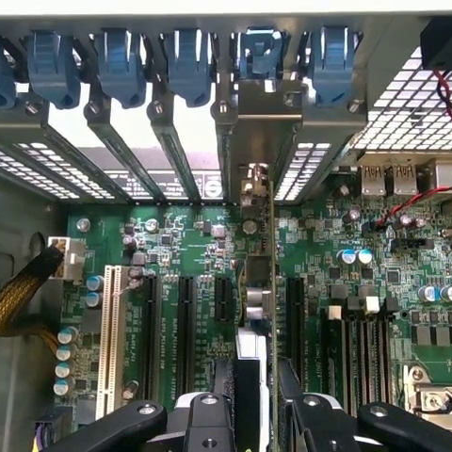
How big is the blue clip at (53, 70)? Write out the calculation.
True size ≈ 2.1 cm
Edges: (48, 32), (58, 108)
Size in the image = √((58 - 48)² + (108 - 32)²) = 77 px
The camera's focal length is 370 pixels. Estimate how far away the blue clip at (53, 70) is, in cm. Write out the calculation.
Distance from the camera = focal length × true size / size in the image = 370 × 2.1 / 77 = 10.1 cm
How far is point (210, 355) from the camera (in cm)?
21.1
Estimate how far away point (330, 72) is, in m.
0.10
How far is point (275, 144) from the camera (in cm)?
13.2
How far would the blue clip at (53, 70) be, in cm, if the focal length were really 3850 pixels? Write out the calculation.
Distance from the camera = focal length × true size / size in the image = 3850 × 2.1 / 77 = 105.0 cm
